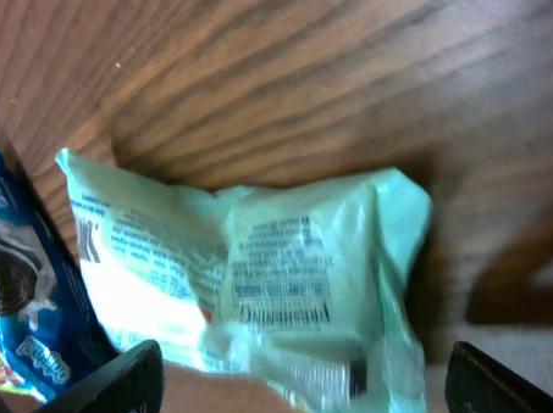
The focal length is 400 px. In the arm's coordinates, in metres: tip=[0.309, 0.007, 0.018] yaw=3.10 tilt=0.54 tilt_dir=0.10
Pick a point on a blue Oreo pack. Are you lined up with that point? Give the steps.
Blue Oreo pack: at (22, 285)
Where the gripper would land: (302, 362)
Error right in the image ≈ -0.167 m
Error up in the image ≈ -0.050 m (measured parallel to the ground, though from here the point appears above the landing spot)
Image right, in the arm's axes = (cos(yaw), sin(yaw)) = (cos(3.10), sin(3.10)) = (-0.999, 0.042)
Image up, in the arm's axes = (-sin(yaw), cos(yaw)) = (-0.042, -0.999)
Move = error right × image right + error up × image up = -0.167 × (-0.999, 0.042) + (-0.050) × (-0.042, -0.999) = (0.169, 0.043) m
Target = tip + move = (0.309, 0.007) + (0.169, 0.043) = (0.478, 0.050) m
Distance to move = √(0.169² + 0.043²) = 0.174 m
Lined up (within 0.02 m)? 0.174 ≥ 0.02, so no
